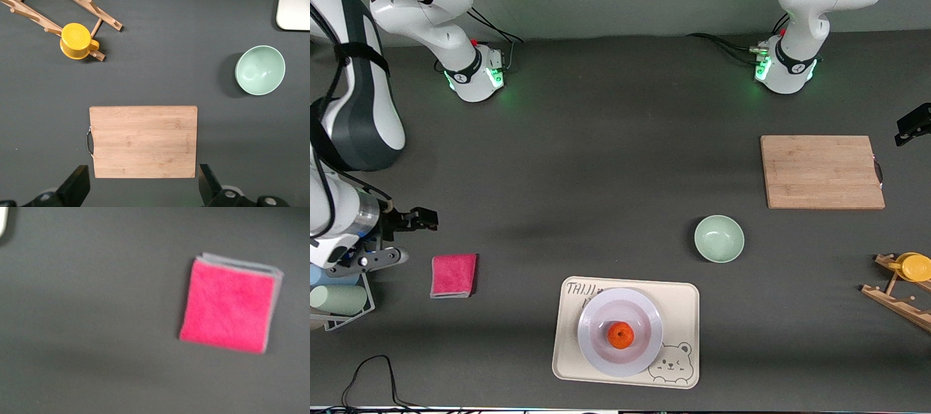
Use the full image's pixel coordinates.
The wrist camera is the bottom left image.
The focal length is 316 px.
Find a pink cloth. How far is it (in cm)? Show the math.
Location: (230, 307)
Edges: (187, 295), (273, 311)
Apparent size = √((273 - 187)² + (311 - 295)²) = 87 px
Actual size ≈ 12.1 cm
Distance = focal length · actual size / apparent size = 316 · 12.1 / 87 = 43.9 cm
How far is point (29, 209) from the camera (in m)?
0.412
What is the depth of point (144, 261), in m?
0.429
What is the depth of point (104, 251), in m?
0.426
